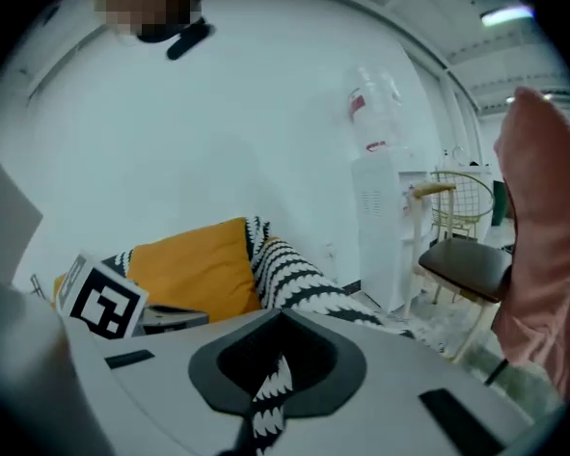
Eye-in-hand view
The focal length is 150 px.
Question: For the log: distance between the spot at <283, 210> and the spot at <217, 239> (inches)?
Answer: It's about 13.9 inches.

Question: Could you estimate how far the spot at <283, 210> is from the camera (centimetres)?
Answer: Depth: 72.8 centimetres.

